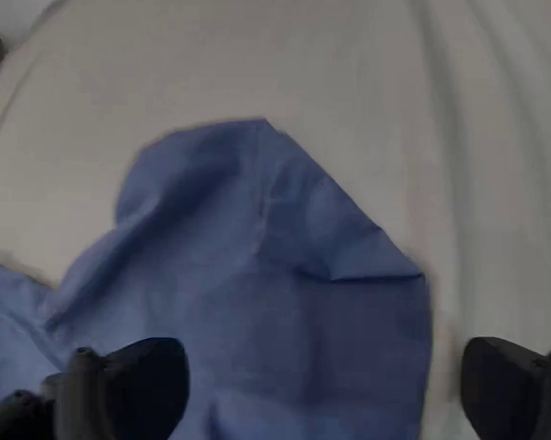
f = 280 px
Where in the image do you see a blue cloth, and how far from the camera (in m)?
(259, 299), 0.121 meters
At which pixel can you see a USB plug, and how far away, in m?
Not visible.
